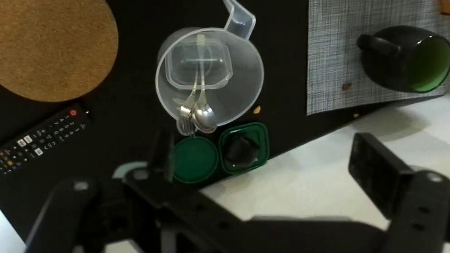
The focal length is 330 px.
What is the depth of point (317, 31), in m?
0.548
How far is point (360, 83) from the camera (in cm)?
60.0
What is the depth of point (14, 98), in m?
0.470
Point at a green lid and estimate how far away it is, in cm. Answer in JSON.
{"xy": [196, 156], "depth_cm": 56.6}
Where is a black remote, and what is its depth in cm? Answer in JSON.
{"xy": [33, 143], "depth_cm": 48.9}
